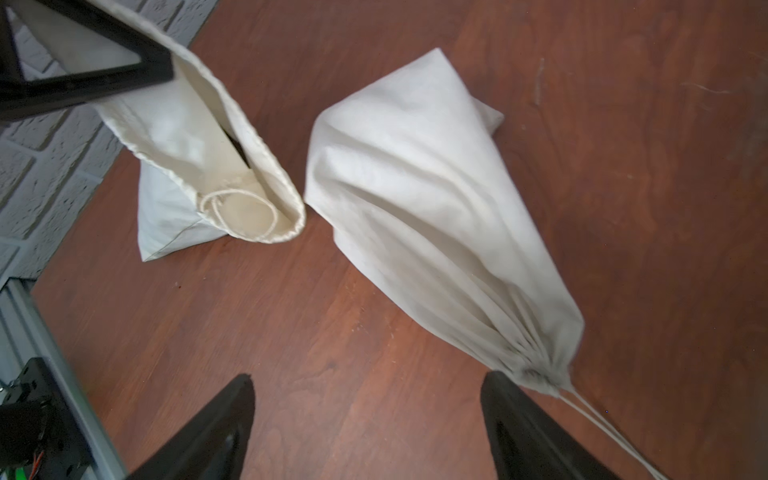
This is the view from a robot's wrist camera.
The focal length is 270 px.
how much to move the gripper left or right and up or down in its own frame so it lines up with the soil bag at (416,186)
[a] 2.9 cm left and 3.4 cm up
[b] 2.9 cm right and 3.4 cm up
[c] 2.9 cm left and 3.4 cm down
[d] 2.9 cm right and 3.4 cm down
b
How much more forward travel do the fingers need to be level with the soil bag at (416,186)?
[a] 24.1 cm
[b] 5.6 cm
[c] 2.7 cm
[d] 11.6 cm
d
